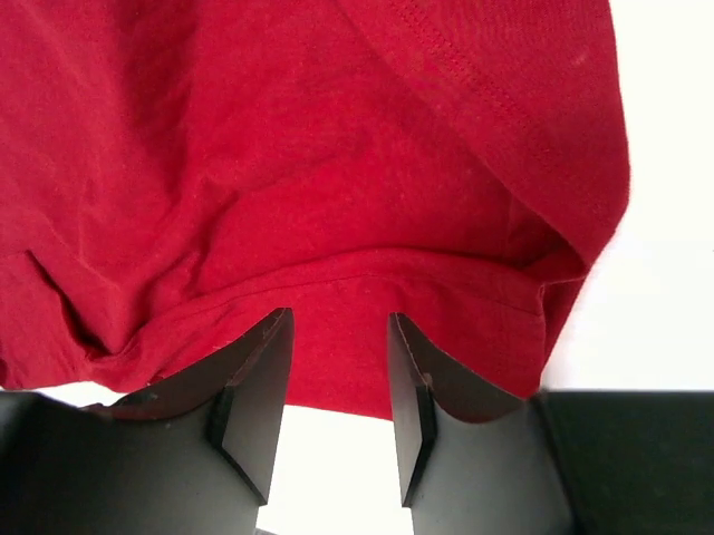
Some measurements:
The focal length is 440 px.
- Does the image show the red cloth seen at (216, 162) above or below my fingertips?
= above
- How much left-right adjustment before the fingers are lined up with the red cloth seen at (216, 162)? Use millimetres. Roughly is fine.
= left: 76
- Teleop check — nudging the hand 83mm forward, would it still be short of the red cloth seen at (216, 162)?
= yes
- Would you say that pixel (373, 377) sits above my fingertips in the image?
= no
